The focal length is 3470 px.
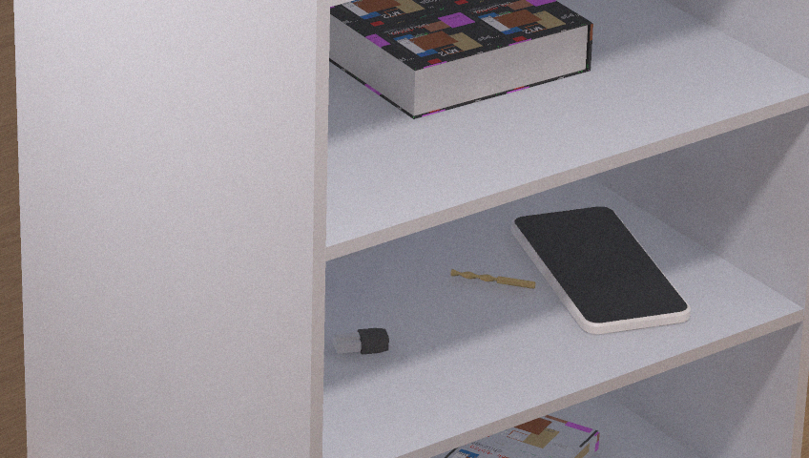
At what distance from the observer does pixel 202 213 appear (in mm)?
1977

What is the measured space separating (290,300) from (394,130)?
15.1 centimetres

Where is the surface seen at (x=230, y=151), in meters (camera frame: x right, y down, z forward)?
(-0.097, -0.043, 1.933)

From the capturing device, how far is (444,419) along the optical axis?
203.1 cm

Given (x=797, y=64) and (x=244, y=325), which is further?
(x=797, y=64)

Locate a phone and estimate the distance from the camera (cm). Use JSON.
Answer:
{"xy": [600, 270], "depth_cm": 217.9}

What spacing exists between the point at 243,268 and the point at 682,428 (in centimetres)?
45.3

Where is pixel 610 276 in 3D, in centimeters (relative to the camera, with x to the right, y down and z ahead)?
(12.9, 3.0, 217.3)

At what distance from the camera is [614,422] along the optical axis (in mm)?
2328

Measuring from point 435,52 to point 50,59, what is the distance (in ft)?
0.769

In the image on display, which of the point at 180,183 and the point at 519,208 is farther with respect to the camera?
the point at 519,208

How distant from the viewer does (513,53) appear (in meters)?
2.061

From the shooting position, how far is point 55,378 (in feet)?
7.178

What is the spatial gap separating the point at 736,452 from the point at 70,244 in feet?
1.516

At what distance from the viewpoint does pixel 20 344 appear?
3.941 m

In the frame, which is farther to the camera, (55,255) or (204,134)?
(55,255)

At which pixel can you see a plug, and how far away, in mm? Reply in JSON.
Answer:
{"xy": [363, 342], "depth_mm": 2089}

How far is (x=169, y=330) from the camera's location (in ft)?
6.716

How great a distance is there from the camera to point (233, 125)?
192.2cm
